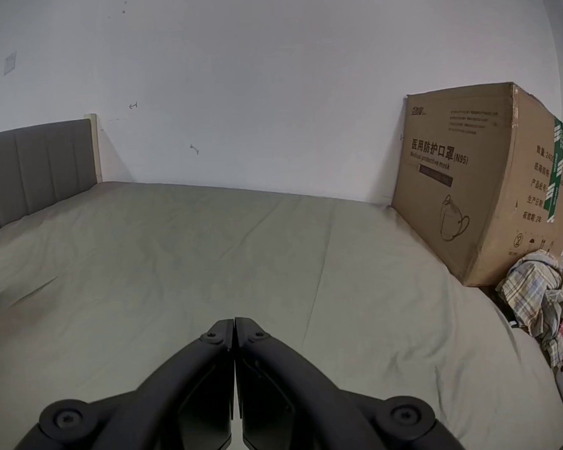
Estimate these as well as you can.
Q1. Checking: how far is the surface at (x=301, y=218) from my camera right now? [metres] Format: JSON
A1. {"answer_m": 0.762}

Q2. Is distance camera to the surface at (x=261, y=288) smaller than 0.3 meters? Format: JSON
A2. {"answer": false}

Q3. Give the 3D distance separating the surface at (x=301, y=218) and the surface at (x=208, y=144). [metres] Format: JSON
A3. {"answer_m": 0.547}

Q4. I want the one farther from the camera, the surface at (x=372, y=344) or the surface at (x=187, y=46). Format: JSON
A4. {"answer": "surface at (x=187, y=46)"}

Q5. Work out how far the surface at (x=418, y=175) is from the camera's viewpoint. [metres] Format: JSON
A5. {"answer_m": 0.797}

